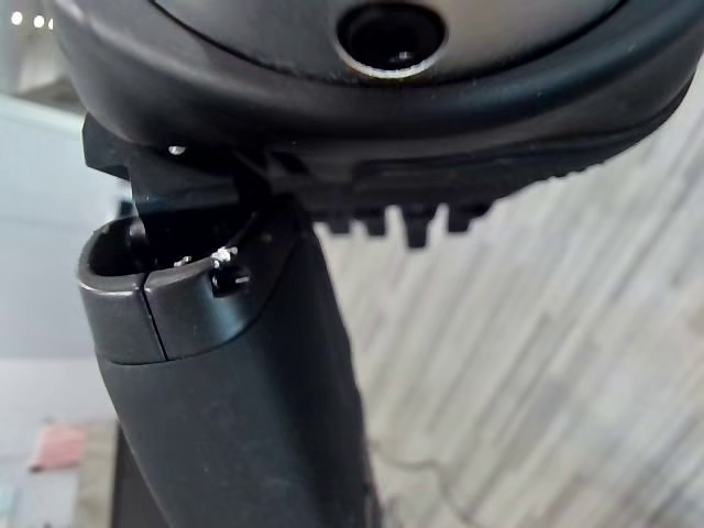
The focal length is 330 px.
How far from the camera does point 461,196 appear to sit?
0.08 meters

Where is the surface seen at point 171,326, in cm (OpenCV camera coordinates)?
(-3.2, 1.0, 5.7)

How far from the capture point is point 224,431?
0.07 m

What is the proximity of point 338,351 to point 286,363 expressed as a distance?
18mm

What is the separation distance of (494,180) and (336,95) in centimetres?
4.0

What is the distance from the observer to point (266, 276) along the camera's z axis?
0.06 m

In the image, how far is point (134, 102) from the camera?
49 mm

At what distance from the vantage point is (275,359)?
63mm

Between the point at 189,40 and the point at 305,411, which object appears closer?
the point at 189,40

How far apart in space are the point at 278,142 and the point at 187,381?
4.6 cm

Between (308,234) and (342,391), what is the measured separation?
0.04 m

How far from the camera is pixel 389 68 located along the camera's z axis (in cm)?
4.6

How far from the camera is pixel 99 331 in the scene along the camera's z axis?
0.06 m

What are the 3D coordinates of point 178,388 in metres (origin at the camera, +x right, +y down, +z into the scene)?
(-0.034, 0.023, 0.062)

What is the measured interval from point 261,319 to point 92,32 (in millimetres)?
47

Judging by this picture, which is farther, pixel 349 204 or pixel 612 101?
pixel 349 204

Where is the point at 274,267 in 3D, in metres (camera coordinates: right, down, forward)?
(-0.016, 0.000, 0.063)

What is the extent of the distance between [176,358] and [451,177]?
63mm

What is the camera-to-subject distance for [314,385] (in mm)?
71

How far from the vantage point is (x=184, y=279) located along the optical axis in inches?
2.17
